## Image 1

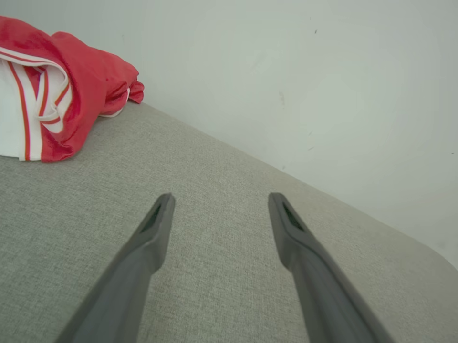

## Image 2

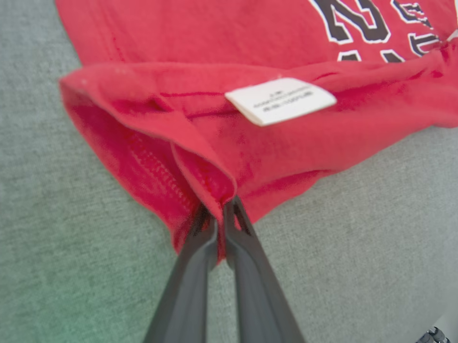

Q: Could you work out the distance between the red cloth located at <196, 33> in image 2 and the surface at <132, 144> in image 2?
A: The straight-line distance between the red cloth located at <196, 33> in image 2 and the surface at <132, 144> in image 2 is 61 mm.
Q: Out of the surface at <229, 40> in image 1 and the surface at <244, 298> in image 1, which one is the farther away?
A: Between the surface at <229, 40> in image 1 and the surface at <244, 298> in image 1, the object deeper in the scene is the surface at <229, 40> in image 1.
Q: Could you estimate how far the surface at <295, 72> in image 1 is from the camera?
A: Measured from the camera, the surface at <295, 72> in image 1 is 600 mm away.
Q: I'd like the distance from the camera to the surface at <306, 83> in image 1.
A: Along the camera's viewing axis, the surface at <306, 83> in image 1 is 615 mm out.
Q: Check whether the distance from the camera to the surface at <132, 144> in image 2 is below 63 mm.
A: No.
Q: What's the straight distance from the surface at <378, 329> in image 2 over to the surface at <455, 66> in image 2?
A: The real-world distance between the surface at <378, 329> in image 2 and the surface at <455, 66> in image 2 is approximately 196 mm.
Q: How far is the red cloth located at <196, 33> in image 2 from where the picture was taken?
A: Looking through the camera, the red cloth located at <196, 33> in image 2 is about 105 mm away.
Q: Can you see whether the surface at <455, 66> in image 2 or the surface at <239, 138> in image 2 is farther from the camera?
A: In terms of distance to the camera, between the surface at <455, 66> in image 2 and the surface at <239, 138> in image 2 the larger belongs to the surface at <455, 66> in image 2.
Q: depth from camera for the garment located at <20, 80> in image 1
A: The garment located at <20, 80> in image 1 lies at roughly 201 mm from the camera.
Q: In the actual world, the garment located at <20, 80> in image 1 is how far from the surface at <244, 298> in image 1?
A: distance from the garment located at <20, 80> in image 1 to the surface at <244, 298> in image 1 is roughly 282 mm
